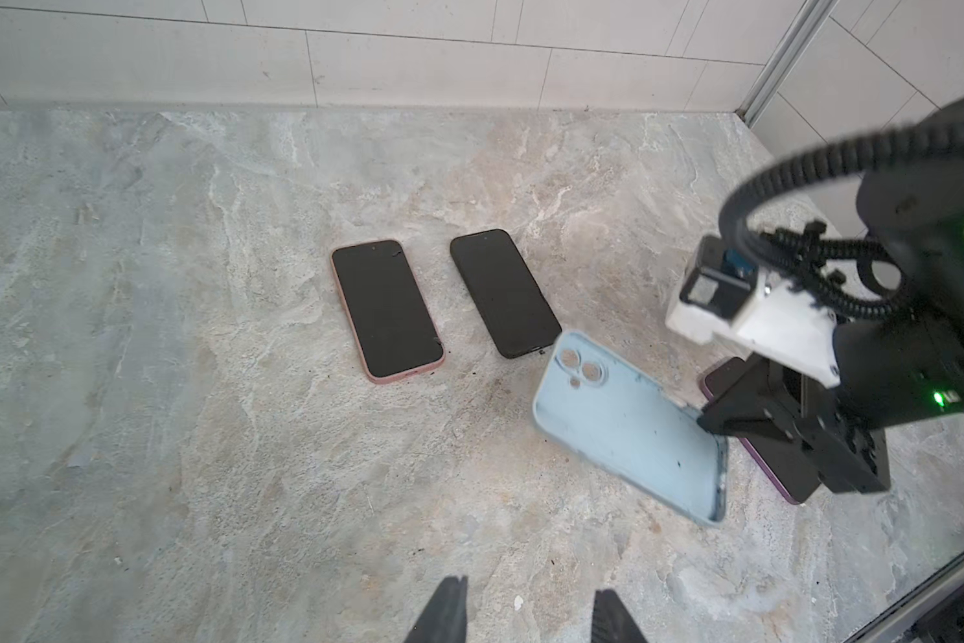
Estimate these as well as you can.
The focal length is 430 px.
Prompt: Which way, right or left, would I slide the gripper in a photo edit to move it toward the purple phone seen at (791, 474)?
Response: right

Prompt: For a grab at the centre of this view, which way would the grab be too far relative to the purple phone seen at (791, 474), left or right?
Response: left

